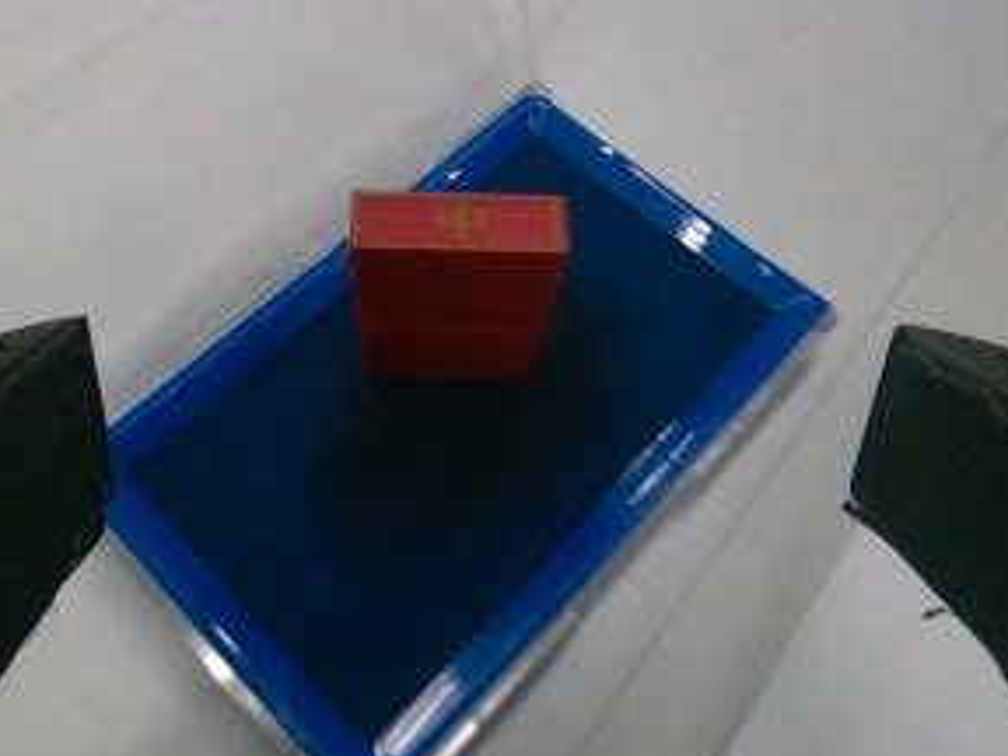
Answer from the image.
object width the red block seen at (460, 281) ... 0.032 meters.
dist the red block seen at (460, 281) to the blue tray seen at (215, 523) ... 0.062 meters.
